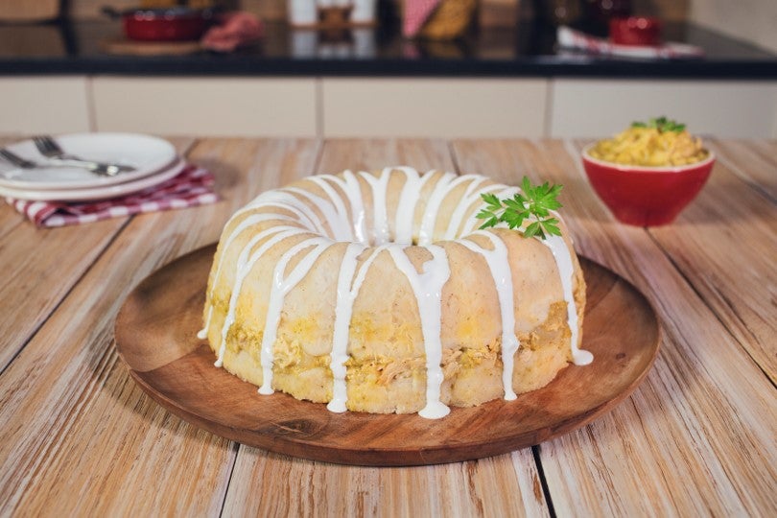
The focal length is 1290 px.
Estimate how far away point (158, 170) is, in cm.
126.0
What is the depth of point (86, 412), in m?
0.885
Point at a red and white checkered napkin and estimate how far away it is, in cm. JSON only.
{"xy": [127, 204], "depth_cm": 123.7}
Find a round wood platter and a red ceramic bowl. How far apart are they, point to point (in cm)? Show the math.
Round wood platter: at (357, 433), depth ≈ 85.0 cm
Red ceramic bowl: at (646, 188), depth ≈ 115.8 cm
Difference in the image plane ≈ 30.9 cm
Depth difference = 115.8 - 85.0 = 30.8 cm
Distance = sqrt(difference in the image plane^2 + depth difference^2) = sqrt(30.9^2 + 30.8^2) = 43.6 cm
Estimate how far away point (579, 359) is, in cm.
92.6
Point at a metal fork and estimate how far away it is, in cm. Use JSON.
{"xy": [74, 160], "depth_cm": 129.1}
